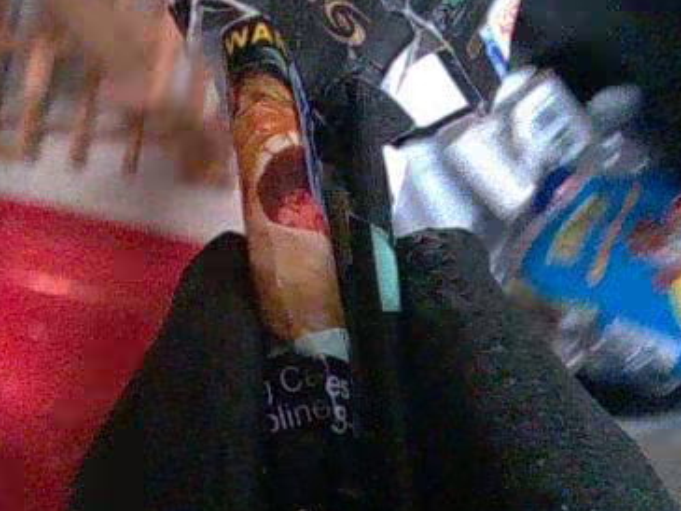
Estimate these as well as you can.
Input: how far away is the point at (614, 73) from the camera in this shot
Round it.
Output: About 21 inches.
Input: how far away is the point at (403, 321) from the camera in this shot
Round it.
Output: About 3 inches.
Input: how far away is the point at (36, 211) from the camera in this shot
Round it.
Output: About 25 inches.
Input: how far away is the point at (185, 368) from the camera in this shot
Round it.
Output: About 3 inches.
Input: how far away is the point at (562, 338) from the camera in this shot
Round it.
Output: About 17 inches.
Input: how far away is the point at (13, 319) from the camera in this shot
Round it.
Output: About 26 inches.
